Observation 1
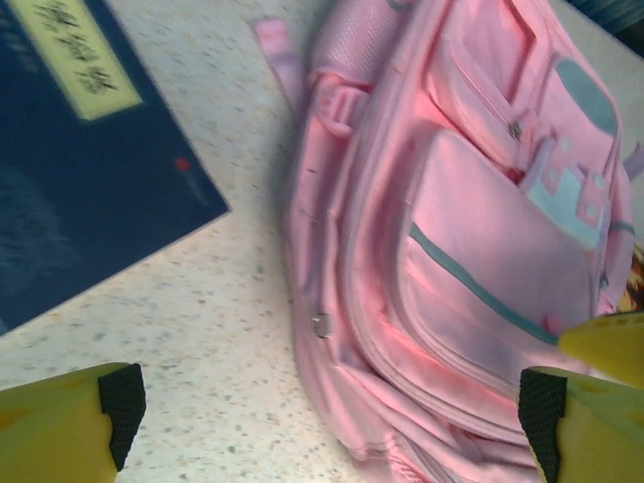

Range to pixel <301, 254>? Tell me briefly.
Its depth is about 22.5 centimeters.
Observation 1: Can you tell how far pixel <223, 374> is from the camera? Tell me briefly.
22.6 centimeters, roughly.
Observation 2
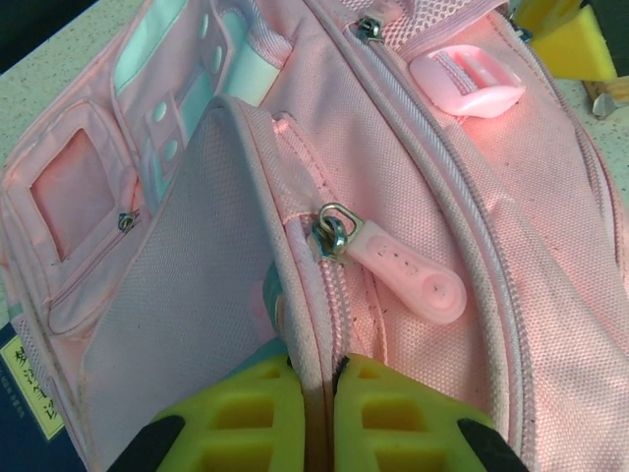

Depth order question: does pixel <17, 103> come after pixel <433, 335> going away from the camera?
Yep.
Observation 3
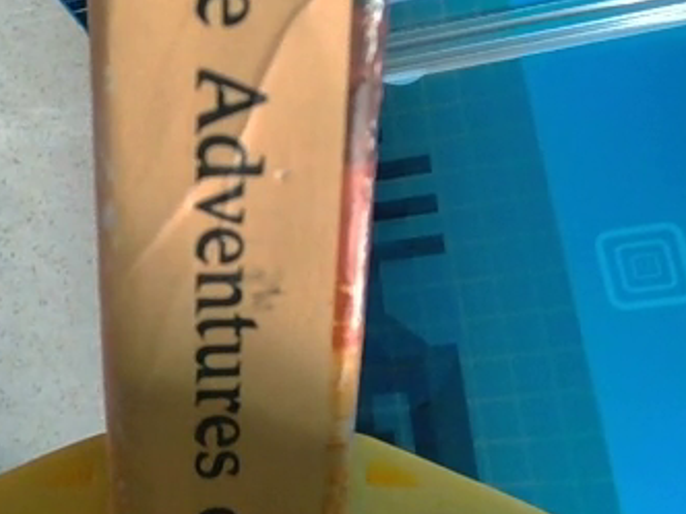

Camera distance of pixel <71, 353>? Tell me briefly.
Looks like 61.4 centimeters.
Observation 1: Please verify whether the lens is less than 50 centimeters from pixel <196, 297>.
Yep.
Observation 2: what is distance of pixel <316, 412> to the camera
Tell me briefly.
About 7.4 centimeters.
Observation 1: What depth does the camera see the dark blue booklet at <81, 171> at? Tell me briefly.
The depth is 19.9 centimeters.
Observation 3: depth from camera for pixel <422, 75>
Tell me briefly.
The camera is 87.2 centimeters from pixel <422, 75>.
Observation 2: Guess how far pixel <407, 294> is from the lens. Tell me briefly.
The camera is 9.3 centimeters from pixel <407, 294>.
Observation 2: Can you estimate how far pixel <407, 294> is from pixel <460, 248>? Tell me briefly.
Approximately 2.1 centimeters.
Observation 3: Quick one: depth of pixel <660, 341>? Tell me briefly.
The depth is 77.6 centimeters.
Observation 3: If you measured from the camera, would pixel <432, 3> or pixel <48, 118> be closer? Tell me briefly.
Pixel <48, 118>, I think.
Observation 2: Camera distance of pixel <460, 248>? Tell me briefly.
It's about 10.0 centimeters away.
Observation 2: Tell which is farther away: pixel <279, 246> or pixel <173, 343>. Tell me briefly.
The farther one is pixel <173, 343>.
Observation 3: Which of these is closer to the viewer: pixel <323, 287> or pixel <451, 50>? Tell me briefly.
Pixel <323, 287> is closer.
